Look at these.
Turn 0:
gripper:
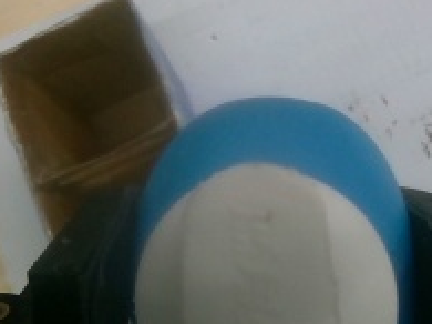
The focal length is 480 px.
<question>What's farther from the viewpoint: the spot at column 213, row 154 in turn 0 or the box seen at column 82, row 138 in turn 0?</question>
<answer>The box seen at column 82, row 138 in turn 0.</answer>
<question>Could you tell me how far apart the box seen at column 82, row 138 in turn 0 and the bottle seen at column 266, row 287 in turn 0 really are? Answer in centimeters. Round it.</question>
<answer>38 centimeters.</answer>
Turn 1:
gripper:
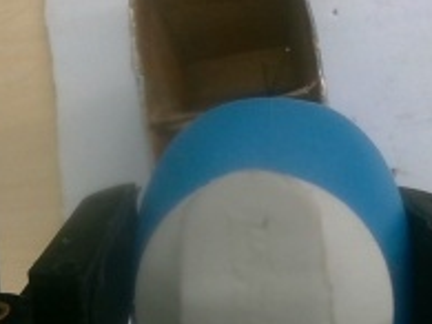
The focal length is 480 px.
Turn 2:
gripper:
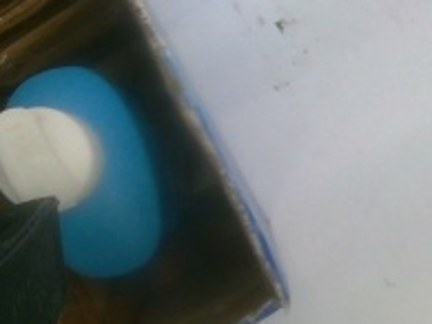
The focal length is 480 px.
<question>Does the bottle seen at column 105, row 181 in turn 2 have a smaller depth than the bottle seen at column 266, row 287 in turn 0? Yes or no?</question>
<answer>No.</answer>
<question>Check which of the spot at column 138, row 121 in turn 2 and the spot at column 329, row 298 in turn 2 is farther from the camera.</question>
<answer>The spot at column 329, row 298 in turn 2.</answer>
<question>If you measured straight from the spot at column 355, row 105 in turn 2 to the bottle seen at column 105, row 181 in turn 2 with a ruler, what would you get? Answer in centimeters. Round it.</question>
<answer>22 centimeters.</answer>
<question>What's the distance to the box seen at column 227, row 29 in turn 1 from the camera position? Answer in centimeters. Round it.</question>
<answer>39 centimeters.</answer>
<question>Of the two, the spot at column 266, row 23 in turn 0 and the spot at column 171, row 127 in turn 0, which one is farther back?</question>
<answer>The spot at column 266, row 23 in turn 0.</answer>
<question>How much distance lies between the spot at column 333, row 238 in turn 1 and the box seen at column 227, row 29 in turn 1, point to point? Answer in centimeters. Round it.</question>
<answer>34 centimeters.</answer>
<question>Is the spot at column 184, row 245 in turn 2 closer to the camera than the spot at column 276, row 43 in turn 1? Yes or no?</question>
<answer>Yes.</answer>
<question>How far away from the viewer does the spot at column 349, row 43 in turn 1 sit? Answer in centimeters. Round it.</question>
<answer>44 centimeters.</answer>
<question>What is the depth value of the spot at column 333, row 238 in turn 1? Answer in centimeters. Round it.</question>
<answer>7 centimeters.</answer>
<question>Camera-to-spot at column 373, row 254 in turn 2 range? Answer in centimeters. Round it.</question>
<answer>34 centimeters.</answer>
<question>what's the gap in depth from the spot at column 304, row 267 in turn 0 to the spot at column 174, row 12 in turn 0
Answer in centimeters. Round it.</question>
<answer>42 centimeters.</answer>
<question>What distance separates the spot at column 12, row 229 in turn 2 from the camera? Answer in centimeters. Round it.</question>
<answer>8 centimeters.</answer>
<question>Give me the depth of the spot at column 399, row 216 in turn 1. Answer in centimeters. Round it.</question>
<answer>9 centimeters.</answer>
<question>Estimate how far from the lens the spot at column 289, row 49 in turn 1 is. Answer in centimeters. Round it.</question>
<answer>44 centimeters.</answer>
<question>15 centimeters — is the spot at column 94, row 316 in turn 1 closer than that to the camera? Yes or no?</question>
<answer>Yes.</answer>
